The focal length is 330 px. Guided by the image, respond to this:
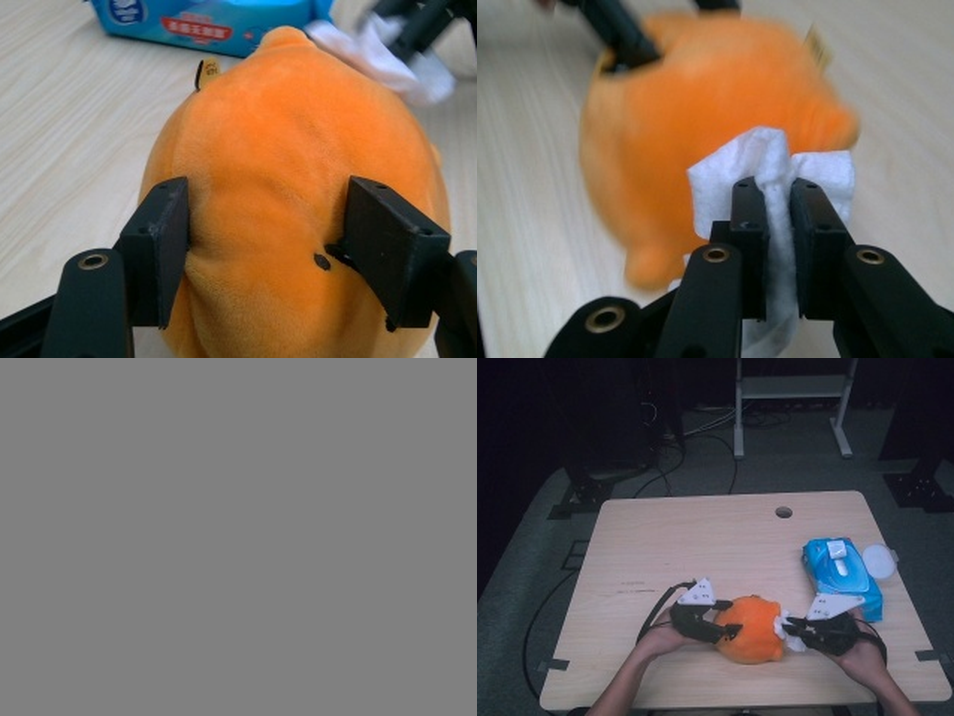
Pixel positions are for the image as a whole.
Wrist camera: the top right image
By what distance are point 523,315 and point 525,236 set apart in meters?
0.044

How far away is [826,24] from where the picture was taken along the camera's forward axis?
308 millimetres

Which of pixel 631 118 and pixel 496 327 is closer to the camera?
pixel 631 118

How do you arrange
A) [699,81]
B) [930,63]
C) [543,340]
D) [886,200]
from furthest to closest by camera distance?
[930,63]
[886,200]
[543,340]
[699,81]

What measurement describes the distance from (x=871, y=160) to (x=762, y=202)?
0.162 metres

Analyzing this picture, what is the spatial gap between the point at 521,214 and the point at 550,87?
111mm

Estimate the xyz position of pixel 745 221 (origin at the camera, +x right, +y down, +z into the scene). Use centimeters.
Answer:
(0.7, 1.0, 7.5)

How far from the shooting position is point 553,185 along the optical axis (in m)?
0.208

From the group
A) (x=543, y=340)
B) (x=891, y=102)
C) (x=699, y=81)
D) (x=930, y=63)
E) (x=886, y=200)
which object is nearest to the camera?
(x=699, y=81)

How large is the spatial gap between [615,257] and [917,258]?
0.557ft

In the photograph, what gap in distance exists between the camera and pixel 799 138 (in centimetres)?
11.5

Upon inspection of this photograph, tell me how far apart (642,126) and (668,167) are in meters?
0.021

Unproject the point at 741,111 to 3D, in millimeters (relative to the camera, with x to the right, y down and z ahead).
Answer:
(11, -28, 131)

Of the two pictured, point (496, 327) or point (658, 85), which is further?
point (496, 327)

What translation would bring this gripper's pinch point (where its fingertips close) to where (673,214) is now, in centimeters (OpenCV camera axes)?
(-3.5, 0.8, 2.5)

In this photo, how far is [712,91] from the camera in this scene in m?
0.133

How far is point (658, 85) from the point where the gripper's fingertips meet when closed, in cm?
6.8

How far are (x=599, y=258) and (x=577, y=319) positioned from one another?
13.2 centimetres

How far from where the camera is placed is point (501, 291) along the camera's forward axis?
0.173 metres

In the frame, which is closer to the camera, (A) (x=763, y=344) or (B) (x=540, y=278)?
(A) (x=763, y=344)

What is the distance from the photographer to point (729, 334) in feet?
0.157

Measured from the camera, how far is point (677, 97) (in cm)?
13.7

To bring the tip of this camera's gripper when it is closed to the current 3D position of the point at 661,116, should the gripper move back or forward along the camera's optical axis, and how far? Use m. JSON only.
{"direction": "forward", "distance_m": 0.029}

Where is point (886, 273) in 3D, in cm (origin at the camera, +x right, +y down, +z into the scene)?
(3.3, 1.8, 5.9)

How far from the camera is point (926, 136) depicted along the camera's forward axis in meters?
0.226

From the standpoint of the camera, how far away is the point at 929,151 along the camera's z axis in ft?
0.717

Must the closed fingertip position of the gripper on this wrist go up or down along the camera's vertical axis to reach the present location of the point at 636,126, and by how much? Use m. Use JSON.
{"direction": "up", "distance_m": 0.029}
